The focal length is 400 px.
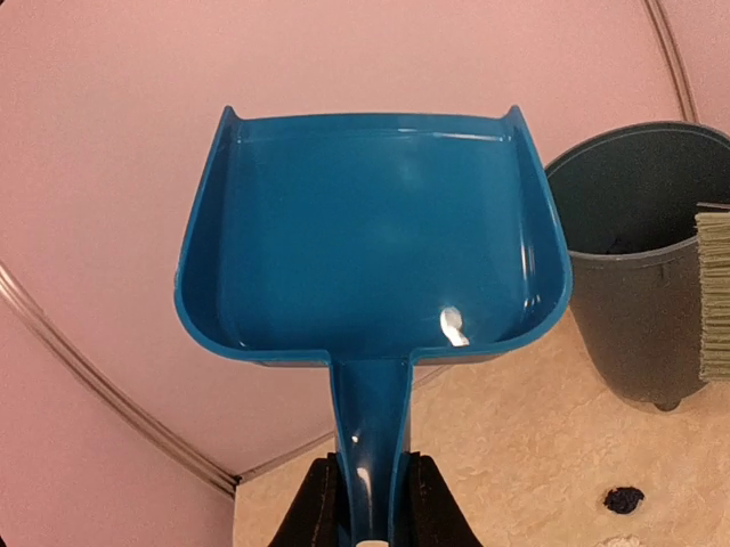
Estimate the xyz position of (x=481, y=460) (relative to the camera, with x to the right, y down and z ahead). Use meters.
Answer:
(0.157, 0.254, 0.493)

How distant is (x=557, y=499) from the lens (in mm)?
387

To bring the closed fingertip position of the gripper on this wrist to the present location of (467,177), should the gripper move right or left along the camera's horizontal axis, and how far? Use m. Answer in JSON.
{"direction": "right", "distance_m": 0.036}

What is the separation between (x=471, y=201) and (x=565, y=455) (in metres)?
0.437

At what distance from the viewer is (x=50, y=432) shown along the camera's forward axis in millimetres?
450

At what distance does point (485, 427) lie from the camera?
1.744 feet

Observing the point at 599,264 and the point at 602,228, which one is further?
the point at 602,228

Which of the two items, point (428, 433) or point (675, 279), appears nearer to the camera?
point (675, 279)

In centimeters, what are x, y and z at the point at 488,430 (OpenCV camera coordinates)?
(17.4, 22.2, 52.7)

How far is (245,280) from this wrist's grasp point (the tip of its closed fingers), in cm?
7.2

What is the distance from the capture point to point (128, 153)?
483 mm

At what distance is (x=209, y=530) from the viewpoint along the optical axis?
62.0cm

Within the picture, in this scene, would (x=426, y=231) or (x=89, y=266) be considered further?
(x=89, y=266)

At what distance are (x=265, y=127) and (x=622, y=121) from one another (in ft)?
2.249

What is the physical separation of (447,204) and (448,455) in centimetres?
49.3

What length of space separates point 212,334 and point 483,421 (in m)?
0.524

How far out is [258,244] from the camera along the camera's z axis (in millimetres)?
133

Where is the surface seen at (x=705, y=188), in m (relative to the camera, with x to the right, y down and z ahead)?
(0.381, -0.096, 0.333)

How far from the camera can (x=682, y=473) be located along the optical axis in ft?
1.014

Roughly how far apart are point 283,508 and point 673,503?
0.589m

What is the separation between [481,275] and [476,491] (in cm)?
44.8

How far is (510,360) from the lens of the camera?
0.602 m

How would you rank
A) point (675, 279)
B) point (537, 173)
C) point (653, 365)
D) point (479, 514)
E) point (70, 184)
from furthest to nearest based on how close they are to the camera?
point (70, 184)
point (479, 514)
point (653, 365)
point (675, 279)
point (537, 173)

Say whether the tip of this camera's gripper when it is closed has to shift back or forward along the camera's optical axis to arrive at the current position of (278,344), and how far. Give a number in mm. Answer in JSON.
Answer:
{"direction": "forward", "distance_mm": 26}

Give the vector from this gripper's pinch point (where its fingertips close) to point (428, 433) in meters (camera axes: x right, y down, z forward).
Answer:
(0.094, 0.195, 0.490)

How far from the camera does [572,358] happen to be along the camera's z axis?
533 mm

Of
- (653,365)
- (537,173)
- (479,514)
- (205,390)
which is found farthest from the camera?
(205,390)
